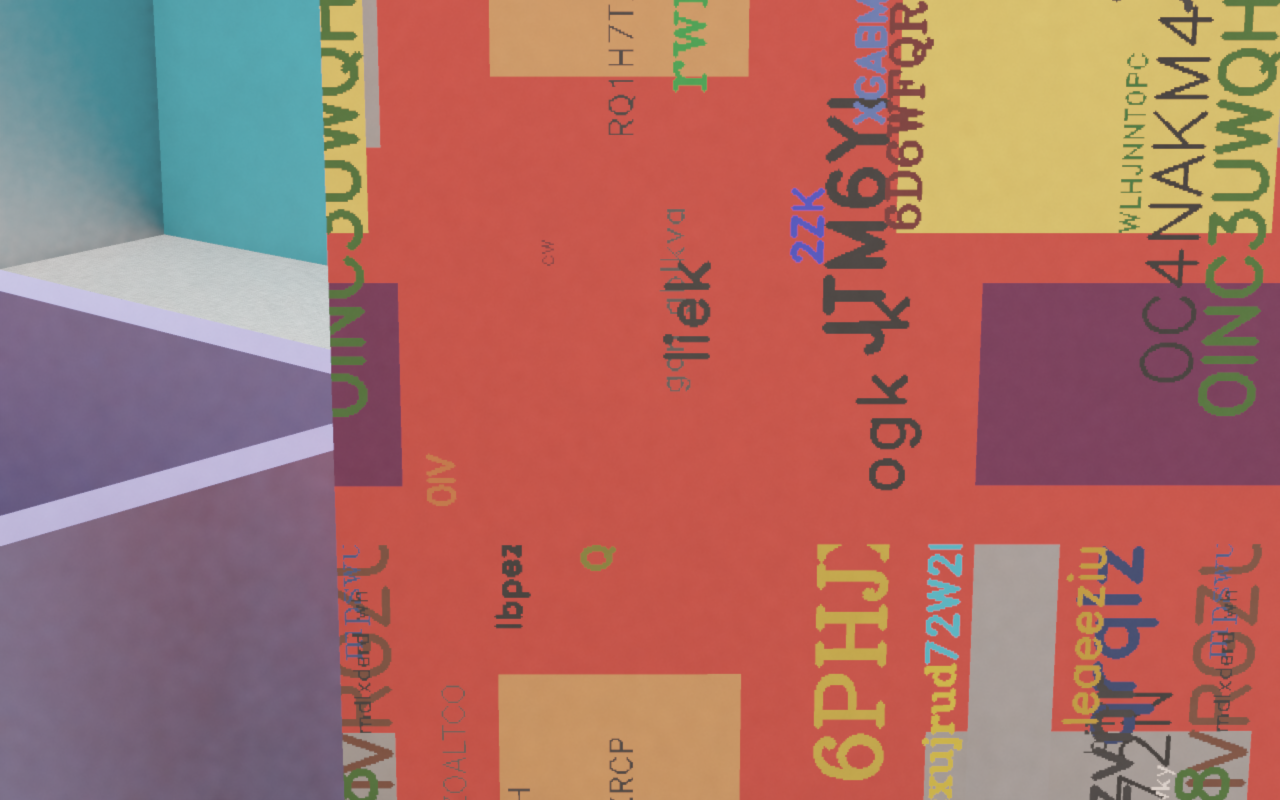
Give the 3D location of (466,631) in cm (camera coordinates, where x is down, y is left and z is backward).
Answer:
(3.6, 2.7, -40.2)

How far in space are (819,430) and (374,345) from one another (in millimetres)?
68

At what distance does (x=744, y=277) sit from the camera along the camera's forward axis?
388 millimetres

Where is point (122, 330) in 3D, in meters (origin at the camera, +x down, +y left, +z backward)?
(-0.015, 0.112, -0.569)

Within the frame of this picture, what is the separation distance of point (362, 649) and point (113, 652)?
62 mm

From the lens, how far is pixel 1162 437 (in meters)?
0.40

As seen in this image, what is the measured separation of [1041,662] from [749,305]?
7.3 centimetres

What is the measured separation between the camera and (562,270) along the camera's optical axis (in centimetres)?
38.7

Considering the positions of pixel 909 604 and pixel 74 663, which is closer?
pixel 909 604

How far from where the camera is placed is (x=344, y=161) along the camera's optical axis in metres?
0.38

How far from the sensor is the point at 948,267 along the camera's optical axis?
15.27 inches

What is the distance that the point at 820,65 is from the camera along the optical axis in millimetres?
380

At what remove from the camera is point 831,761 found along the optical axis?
409 mm

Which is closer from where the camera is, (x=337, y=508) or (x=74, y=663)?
(x=337, y=508)

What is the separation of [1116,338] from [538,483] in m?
0.09

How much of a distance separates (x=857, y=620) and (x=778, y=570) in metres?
0.01

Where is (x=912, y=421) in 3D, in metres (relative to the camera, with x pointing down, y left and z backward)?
(0.003, -0.041, -0.394)

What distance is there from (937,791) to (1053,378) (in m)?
0.07

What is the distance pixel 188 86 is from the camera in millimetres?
4652

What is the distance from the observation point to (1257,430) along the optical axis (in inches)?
15.55
